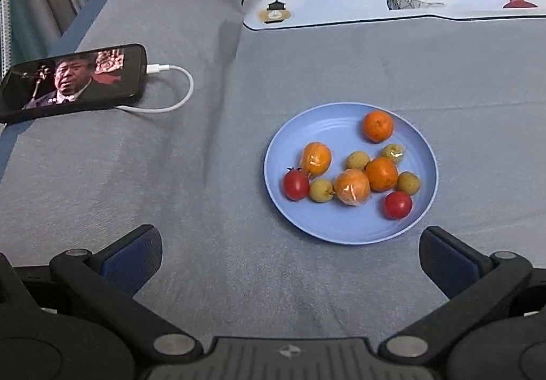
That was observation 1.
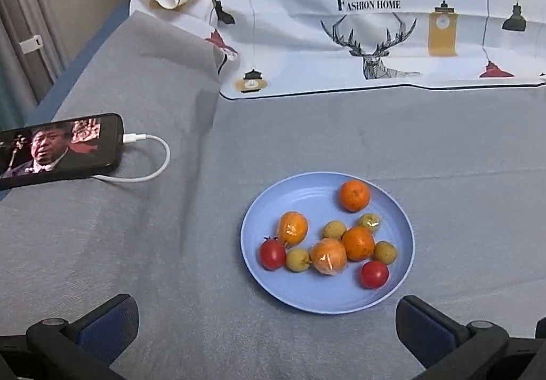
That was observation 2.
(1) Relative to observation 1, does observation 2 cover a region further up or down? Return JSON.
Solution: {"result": "up"}
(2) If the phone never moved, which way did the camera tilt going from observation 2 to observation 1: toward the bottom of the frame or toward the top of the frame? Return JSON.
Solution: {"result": "toward the bottom of the frame"}
